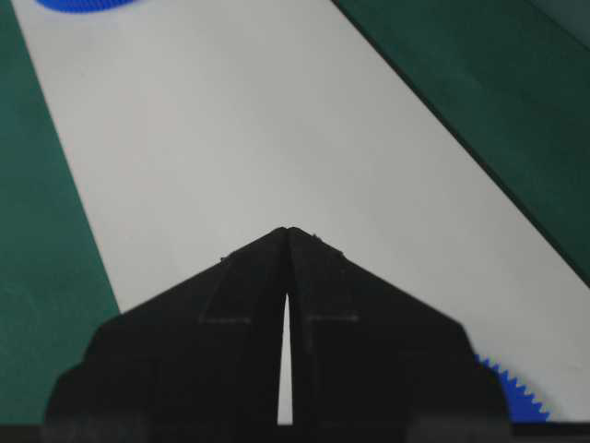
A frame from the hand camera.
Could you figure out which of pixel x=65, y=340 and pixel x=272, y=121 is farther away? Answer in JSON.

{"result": "pixel x=272, y=121"}

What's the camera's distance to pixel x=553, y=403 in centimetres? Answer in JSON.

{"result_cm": 27.4}

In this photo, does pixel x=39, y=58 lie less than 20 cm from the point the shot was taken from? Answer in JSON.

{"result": false}

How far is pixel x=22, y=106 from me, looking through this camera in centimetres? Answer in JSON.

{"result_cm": 43.9}

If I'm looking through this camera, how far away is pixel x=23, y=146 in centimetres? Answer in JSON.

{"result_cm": 41.8}

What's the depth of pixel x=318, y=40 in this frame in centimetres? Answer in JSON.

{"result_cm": 42.1}

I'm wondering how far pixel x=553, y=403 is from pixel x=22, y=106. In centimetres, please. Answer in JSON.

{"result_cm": 39.6}

